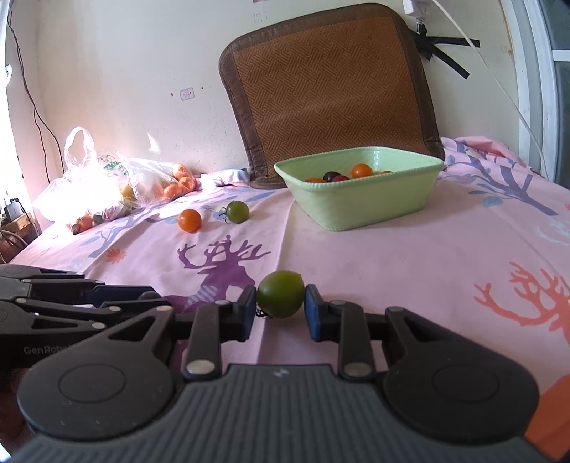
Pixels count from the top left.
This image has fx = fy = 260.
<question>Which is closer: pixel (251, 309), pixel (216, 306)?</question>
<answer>Pixel (216, 306).</answer>
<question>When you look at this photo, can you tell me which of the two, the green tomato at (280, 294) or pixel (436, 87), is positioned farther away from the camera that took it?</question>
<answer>Pixel (436, 87).</answer>
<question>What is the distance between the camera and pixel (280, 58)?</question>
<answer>42.2 cm.</answer>
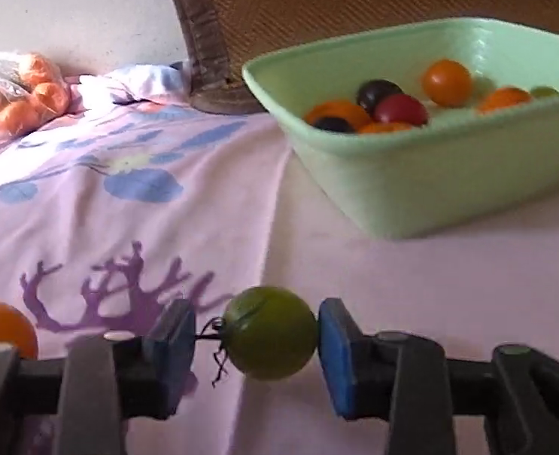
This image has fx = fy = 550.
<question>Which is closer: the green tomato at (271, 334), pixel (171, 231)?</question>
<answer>The green tomato at (271, 334).</answer>
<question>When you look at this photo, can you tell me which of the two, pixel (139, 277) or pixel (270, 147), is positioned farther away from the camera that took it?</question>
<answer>Pixel (270, 147).</answer>
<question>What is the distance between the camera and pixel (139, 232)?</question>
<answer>26.7 cm.</answer>
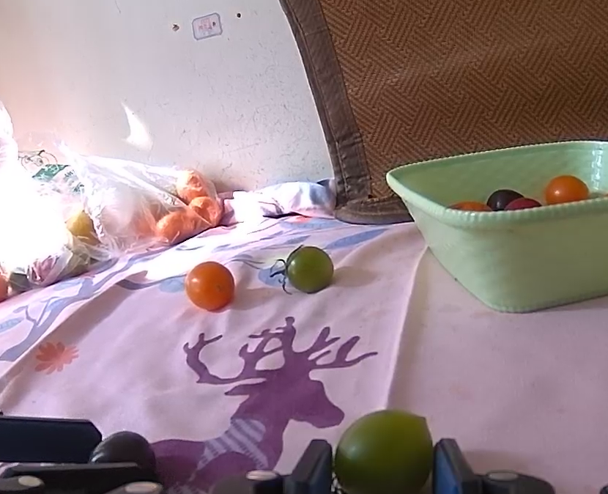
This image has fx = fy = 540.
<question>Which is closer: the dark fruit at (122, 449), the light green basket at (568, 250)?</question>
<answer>The dark fruit.</answer>
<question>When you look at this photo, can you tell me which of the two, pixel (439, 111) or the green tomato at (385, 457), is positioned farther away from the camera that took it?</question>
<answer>Pixel (439, 111).</answer>
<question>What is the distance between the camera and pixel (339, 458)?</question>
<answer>13.3 cm.</answer>
